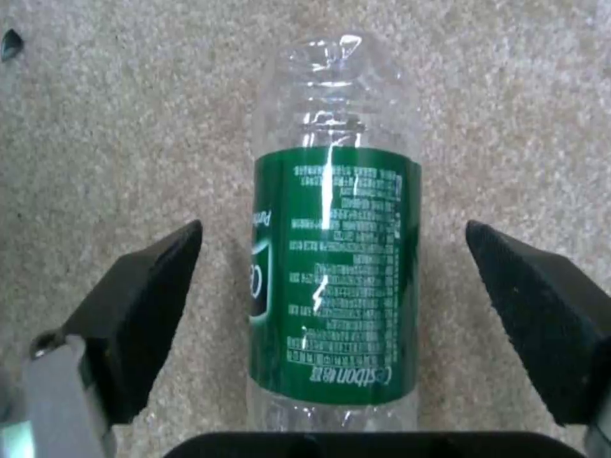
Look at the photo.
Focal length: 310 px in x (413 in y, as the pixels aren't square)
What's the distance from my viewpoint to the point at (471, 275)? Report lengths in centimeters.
15.3 centimeters.
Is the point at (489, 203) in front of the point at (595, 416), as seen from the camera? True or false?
False.
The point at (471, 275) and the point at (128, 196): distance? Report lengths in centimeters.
17.0 centimeters.
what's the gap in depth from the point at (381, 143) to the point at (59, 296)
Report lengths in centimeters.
4.8 centimeters.
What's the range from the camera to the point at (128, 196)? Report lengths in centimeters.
14.8 centimeters.
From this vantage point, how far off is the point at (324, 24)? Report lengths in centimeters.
15.9 centimeters.
